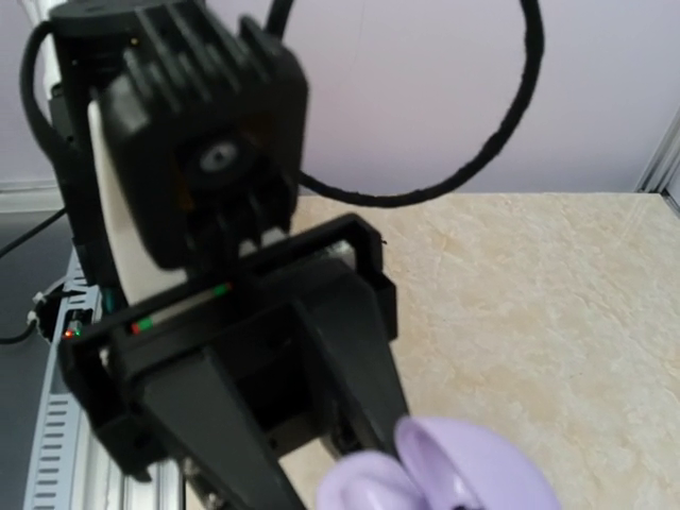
How far is the surface at (294,112) from where the picture was taken? I need it in centimetres. Answer in a sentence. The depth is 9.0 cm.
Along the viewing direction, how far away is the surface at (209,305)? I need it in centimetres. Answer in a sentence. I'd estimate 13.9 cm.
Answer this for the image: the surface at (422,149) closer to the camera than the surface at (36,278)? (Y/N) N.
Identify whichever of the surface at (94,258) and the surface at (376,20) lies farther from the camera. Tell me briefly. Probably the surface at (376,20).
Taking 5.7 cm as the threshold, is the surface at (292,202) beyond it from the camera? (Y/N) Y.
